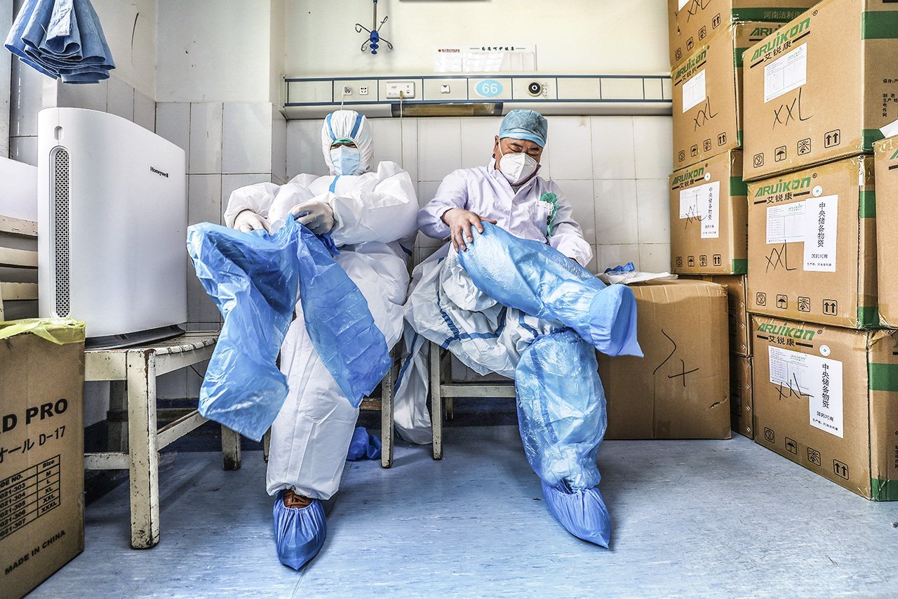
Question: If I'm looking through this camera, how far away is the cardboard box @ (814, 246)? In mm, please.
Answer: Depth: 1614 mm.

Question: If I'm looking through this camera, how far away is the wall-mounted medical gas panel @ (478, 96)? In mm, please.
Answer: Depth: 2296 mm.

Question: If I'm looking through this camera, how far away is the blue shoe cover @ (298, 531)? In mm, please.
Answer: Depth: 1280 mm.

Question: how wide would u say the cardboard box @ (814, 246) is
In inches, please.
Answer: Roughly 15.0 in.

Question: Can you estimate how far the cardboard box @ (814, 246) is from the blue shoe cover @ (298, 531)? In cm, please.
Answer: They're about 165.0 cm apart.

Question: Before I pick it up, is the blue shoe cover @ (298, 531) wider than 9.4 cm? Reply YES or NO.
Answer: YES

